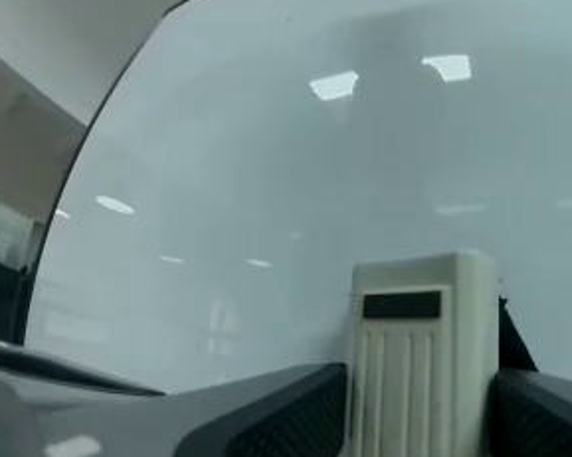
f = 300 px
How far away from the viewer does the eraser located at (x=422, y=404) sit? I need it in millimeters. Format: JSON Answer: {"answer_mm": 76}
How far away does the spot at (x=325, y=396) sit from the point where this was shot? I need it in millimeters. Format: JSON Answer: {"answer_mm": 91}
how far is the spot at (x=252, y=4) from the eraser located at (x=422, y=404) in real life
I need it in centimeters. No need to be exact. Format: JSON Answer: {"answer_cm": 48}
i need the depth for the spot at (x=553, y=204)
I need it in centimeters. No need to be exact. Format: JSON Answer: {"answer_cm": 10}
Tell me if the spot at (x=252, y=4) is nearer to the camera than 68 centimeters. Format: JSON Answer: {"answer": true}
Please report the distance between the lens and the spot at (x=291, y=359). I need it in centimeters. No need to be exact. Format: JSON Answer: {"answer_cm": 16}
